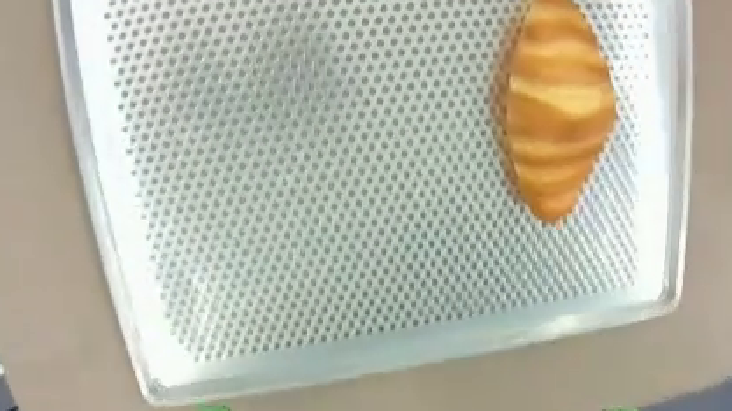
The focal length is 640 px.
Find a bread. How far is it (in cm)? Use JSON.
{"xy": [559, 106], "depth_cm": 36.0}
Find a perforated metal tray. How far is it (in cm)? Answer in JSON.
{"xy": [281, 67], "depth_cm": 36.8}
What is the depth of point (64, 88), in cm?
34.3
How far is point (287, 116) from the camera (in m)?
0.38
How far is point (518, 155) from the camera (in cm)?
39.0
